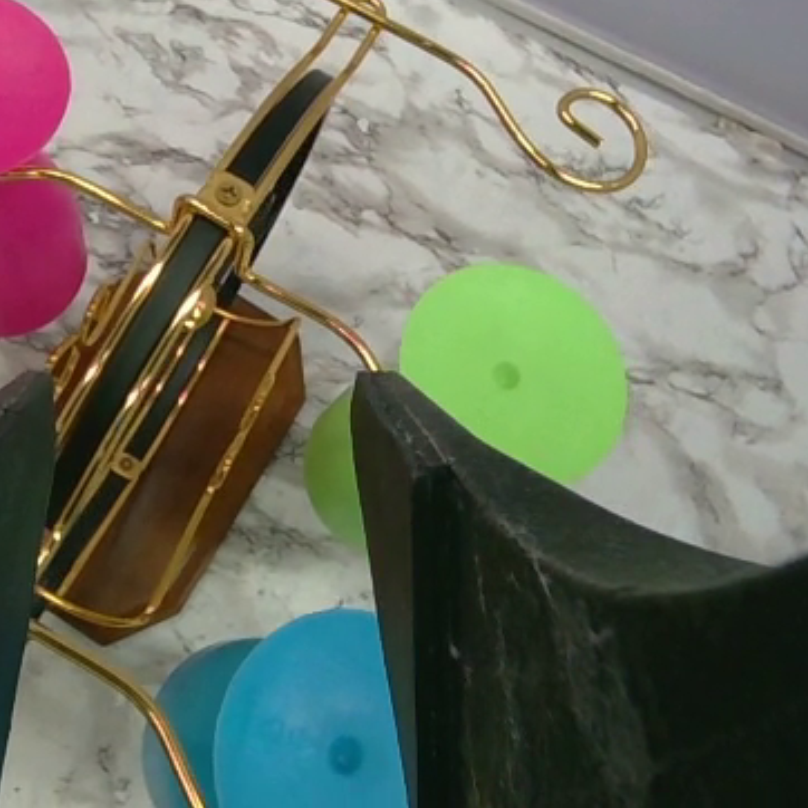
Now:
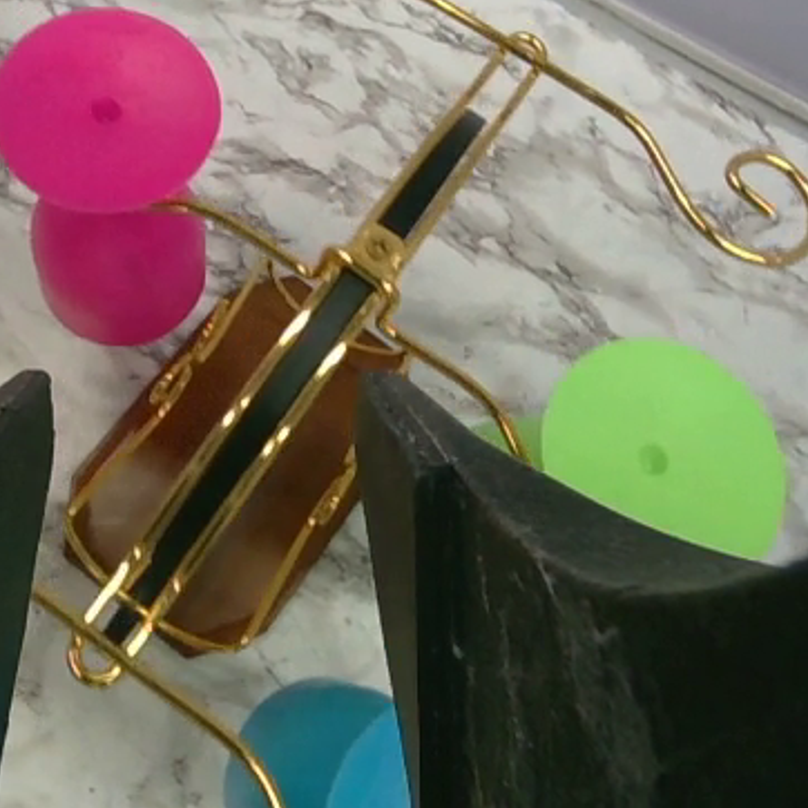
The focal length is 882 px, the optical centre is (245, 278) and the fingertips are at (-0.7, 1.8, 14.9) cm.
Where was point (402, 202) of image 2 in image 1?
[249, 150]
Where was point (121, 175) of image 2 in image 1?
out of view
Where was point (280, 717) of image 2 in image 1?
[191, 689]
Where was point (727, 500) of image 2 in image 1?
[578, 405]
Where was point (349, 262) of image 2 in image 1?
[200, 209]
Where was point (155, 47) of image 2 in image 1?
[1, 23]
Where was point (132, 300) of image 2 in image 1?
[11, 286]
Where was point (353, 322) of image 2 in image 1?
[208, 267]
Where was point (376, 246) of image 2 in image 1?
[225, 193]
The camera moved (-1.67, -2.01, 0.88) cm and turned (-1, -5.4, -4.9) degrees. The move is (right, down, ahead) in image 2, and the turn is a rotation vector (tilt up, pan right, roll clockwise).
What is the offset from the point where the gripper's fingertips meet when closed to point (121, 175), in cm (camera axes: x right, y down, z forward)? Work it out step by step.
In image 1: out of view, so can't triangulate
Depth by eye ≈ 27.9 cm
Right of the camera = (x - centre x) × depth / focal length = (121 - 245) × 27.9 / 882 = -3.9 cm
Down from the camera = (y - centre y) × depth / focal length = (175 - 278) × 27.9 / 882 = -3.3 cm
From the fingertips = (right, down, depth) - fingertips = (-3.9, -3.3, 27.9) - (-0.7, 1.8, 14.9) = (-3.2, -5.1, 13.0) cm
Between the fingers? no
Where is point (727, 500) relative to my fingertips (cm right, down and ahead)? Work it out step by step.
In image 1: (578, 405)
Lens distortion: small
Corrected for the turn = (578, 405) rotated by (1, 5.4, 4.9) degrees = (663, 427)
Shift in y = 427 - 500 = -73 px
Pixels from centre = 427 - 278 = 149 px
Depth = (focal length × move down - pixels from centre × move ahead) / shift = (882 × (-2.01) - 149 × 0.88) / (-73) = (-1772.82 - 131.12) / (-73) = -1903.94 / (-73) = 26.1 cm
Right of the camera ≈ 14.5 cm
Down from the camera ≈ 6.6 cm
From the fingertips = (right, down, depth) - fingertips = (14.5, 6.6, 26.1) - (-0.7, 1.8, 14.9) = (15.2, 4.8, 11.2) cm
Between the fingers? no
